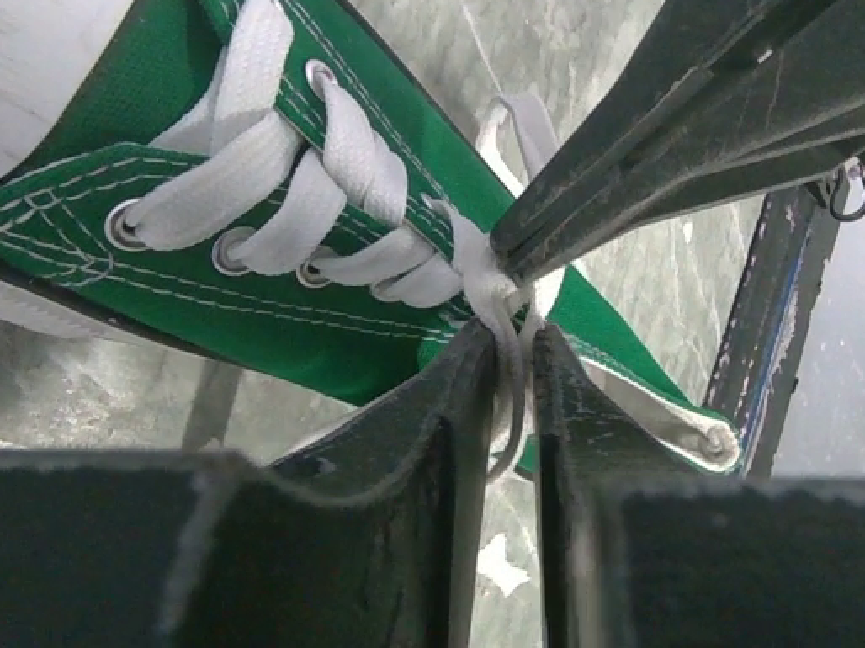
To line up with the shoe, the gripper must shift left.
